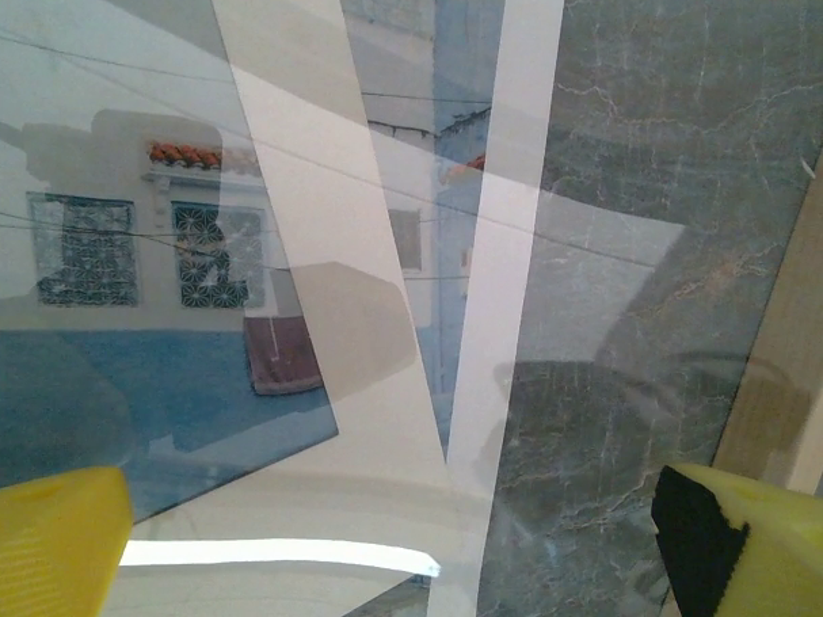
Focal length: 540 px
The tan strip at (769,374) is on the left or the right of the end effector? right
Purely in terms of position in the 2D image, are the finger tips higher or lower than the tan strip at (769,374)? lower
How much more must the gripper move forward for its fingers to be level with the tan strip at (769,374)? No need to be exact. approx. 4in
